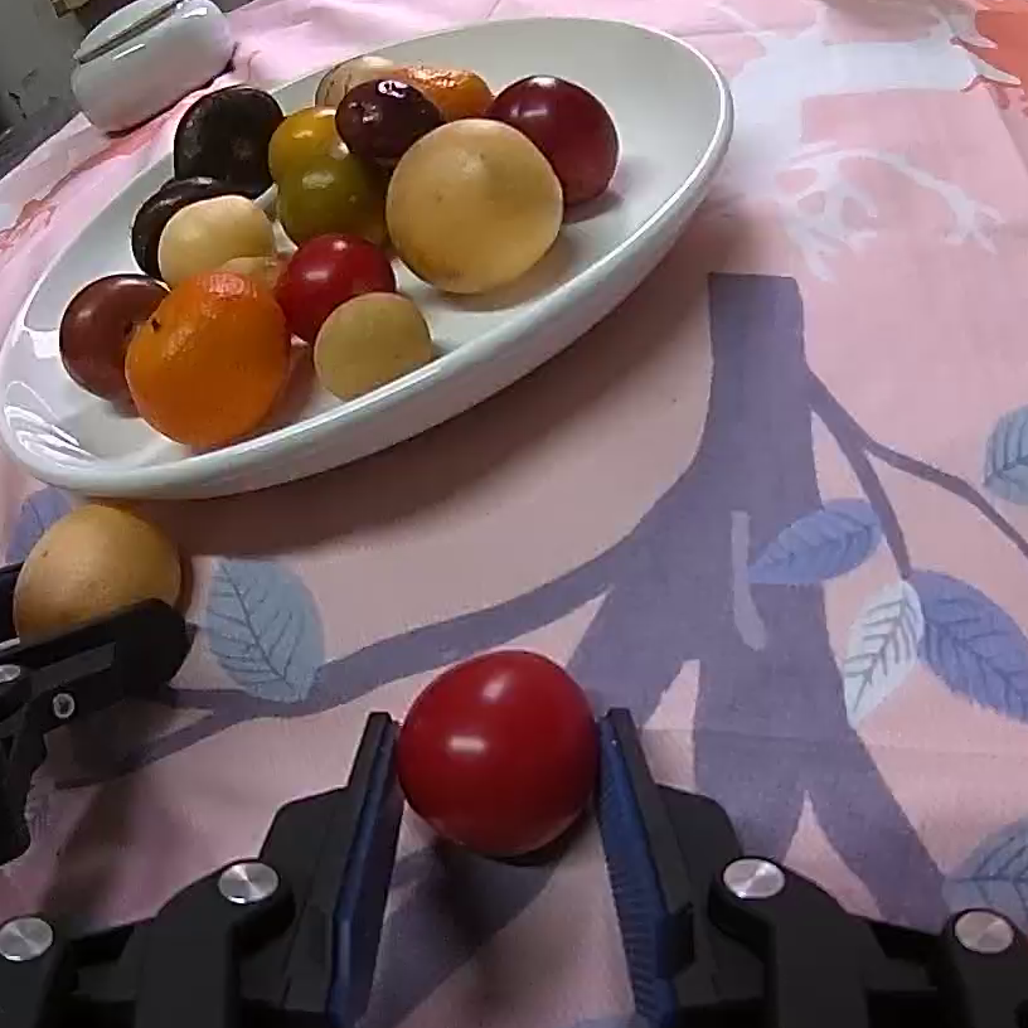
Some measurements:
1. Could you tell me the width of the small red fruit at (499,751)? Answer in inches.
1.3 inches
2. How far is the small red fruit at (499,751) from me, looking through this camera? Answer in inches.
4.3 inches
